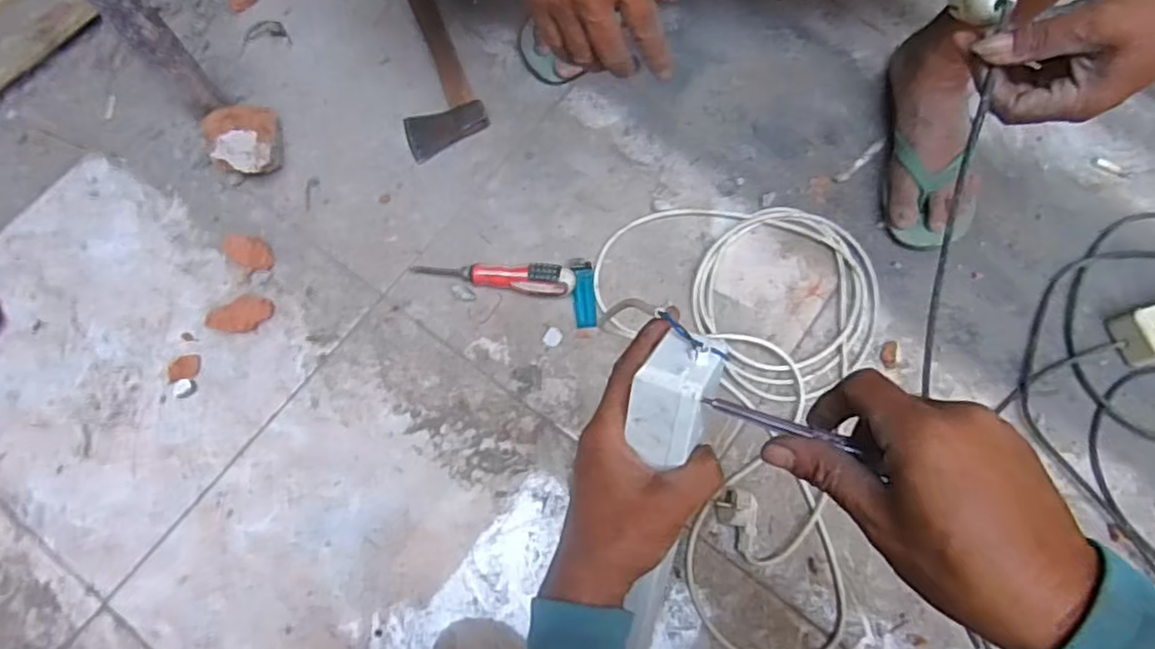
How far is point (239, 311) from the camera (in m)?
0.71
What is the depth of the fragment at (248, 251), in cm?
73.2
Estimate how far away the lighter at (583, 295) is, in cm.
72.8
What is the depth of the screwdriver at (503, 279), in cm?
73.3
